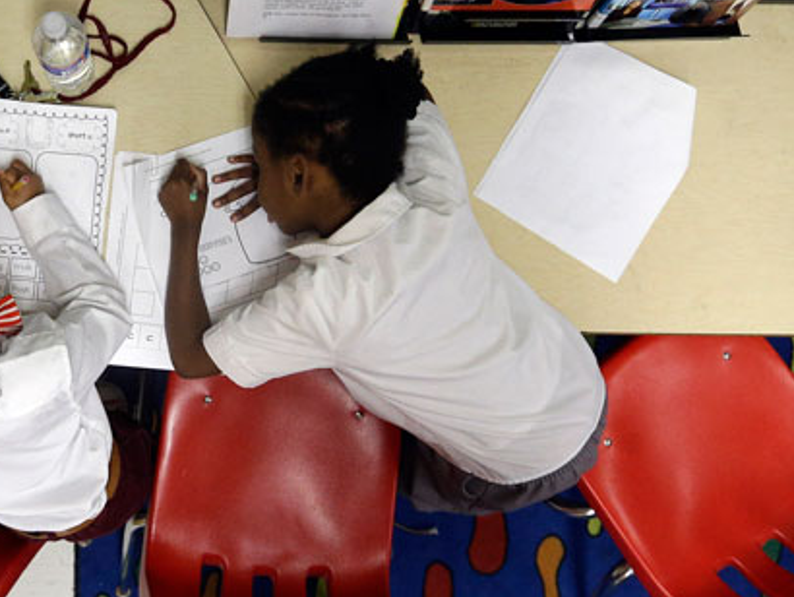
1. Please estimate how far the white worksheet page near <595, 156> lies from the girl with ponytail near <392, 291>. Answer in cm. Format: JSON
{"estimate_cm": 36.8}
2. distance from the red cord near <117, 39> to point <671, 353>? Answer in cm. Format: JSON
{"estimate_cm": 92.6}
3. Find the depth of the white worksheet page near <595, 156>. Answer in cm. Format: JSON
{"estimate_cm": 108.9}
4. How much more distant from the viewpoint is point <690, 22> than the girl with ponytail near <392, 291>? Answer in cm. Format: JSON
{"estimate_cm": 14.9}
5. I need to know if the red cord is closer than 260 cm to the camera. Format: JSON
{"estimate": true}
6. Need depth of the plastic water bottle from the camera. Answer in cm. Format: JSON
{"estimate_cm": 101.2}
7. Determine whether point <289, 425> is located at a distance greater than 200 cm from the camera. Format: JSON
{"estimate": false}
